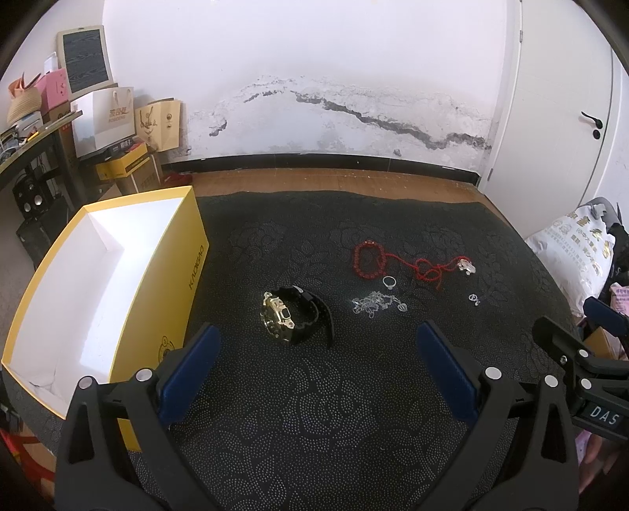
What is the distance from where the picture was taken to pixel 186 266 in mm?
268

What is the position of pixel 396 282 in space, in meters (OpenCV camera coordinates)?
(0.114, 0.039, 0.326)

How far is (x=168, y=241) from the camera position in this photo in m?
0.223

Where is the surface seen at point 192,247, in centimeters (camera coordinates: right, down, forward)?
(-16.2, -0.9, 29.1)

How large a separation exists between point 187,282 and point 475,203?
64.9cm

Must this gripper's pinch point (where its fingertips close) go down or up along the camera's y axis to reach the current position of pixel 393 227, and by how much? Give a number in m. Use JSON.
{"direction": "up", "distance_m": 0.083}

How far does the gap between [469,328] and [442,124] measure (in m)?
1.645

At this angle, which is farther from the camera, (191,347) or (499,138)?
(499,138)

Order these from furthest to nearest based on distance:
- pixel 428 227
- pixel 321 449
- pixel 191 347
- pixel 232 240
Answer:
1. pixel 428 227
2. pixel 232 240
3. pixel 321 449
4. pixel 191 347

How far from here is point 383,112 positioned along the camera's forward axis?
1337mm

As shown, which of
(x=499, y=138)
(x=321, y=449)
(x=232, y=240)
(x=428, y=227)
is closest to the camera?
(x=321, y=449)

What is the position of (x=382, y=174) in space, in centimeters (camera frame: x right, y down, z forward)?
(47.5, -56.8, 159.4)

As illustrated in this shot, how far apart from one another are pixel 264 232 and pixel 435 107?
1593mm

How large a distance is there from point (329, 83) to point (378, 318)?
1456 mm

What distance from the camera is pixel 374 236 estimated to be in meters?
0.395

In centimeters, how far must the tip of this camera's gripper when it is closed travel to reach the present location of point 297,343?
14.0

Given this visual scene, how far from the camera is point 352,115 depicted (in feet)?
4.467

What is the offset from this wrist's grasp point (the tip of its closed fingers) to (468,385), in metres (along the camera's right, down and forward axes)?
(0.053, 0.010, -0.069)

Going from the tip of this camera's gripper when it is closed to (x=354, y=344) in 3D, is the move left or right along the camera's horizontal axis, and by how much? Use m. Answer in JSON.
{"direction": "right", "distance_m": 0.045}

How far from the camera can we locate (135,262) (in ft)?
1.059

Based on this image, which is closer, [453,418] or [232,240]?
[453,418]

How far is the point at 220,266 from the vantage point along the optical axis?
0.333 meters

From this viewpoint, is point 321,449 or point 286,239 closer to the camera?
point 321,449

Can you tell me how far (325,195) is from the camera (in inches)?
18.99

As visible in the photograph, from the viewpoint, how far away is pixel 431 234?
408 millimetres

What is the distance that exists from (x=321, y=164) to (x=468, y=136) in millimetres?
1154

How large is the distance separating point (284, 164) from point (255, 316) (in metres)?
1.481
